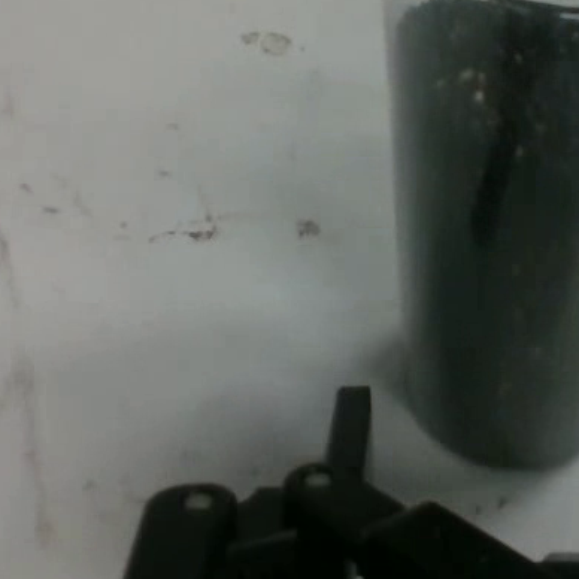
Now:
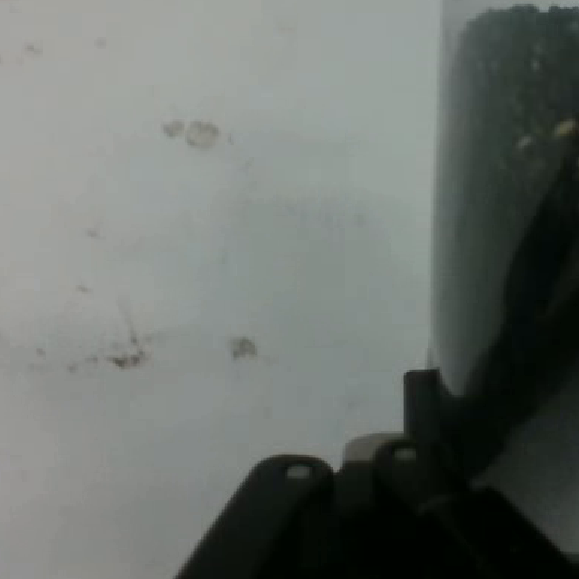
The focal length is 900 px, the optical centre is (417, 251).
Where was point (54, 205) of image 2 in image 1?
[140, 101]
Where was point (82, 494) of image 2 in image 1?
[159, 345]
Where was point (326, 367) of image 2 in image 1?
[382, 248]
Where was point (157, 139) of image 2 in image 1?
[235, 47]
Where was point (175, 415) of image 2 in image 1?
[243, 283]
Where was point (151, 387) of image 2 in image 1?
[222, 258]
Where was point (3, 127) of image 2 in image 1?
[96, 34]
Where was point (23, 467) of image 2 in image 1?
[106, 320]
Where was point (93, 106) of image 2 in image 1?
[177, 18]
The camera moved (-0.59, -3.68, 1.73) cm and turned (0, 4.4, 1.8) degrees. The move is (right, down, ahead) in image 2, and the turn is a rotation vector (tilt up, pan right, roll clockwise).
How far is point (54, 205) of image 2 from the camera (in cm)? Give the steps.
Same point in image 1: (140, 101)
Lens distortion: small
With the camera's turn undone = (140, 101) rotated by (0, -4.4, -1.8) degrees = (58, 107)
Parallax in y = 107 - 205 = -98 px
Pixels from centre = 107 - 251 = -144 px
Depth = (focal length * move down - pixels from centre * move ahead) / parallax = (900 * (-3.68) - (-144) * 1.73) / (-98) = (-3312 - (-249.12)) / (-98) = -3062.88 / (-98) = 31.3 cm
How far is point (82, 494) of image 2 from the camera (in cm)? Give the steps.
Same point in image 1: (159, 345)
Lens distortion: small
With the camera's turn undone = (159, 345) rotated by (0, -4.4, -1.8) degrees = (86, 357)
Parallax in y = 357 - 494 = -137 px
Pixels from centre = 357 - 251 = 106 px
Depth = (focal length * move down - pixels from centre * move ahead) / parallax = (900 * (-3.68) - 106 * 1.73) / (-137) = (-3312 - 183.38) / (-137) = -3495.38 / (-137) = 25.5 cm
